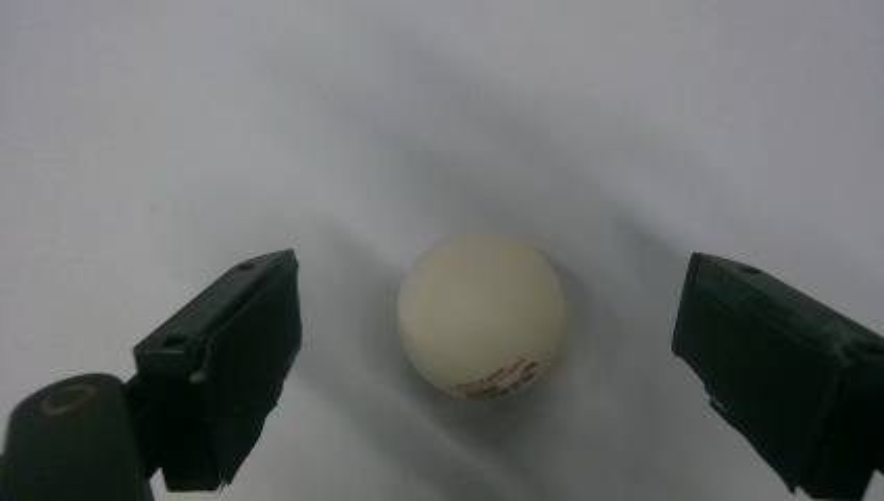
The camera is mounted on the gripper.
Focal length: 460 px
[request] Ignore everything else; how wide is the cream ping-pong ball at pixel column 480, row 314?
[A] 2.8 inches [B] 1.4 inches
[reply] [B]
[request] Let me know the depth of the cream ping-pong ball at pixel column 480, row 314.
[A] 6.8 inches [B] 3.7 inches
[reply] [B]
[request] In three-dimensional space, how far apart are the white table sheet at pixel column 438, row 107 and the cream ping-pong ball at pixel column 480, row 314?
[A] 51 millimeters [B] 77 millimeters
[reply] [B]
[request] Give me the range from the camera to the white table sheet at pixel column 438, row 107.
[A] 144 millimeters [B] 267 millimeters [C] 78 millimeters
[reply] [A]
